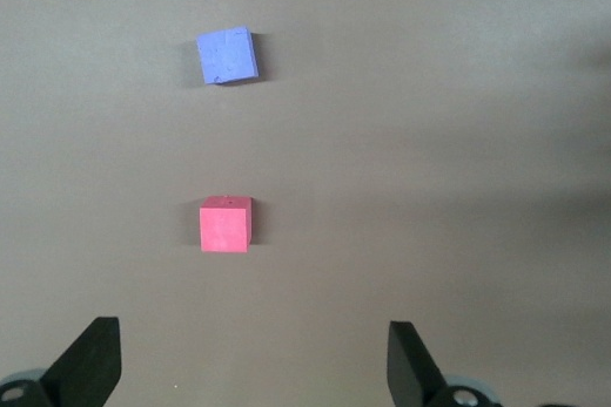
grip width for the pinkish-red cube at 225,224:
6.8 cm
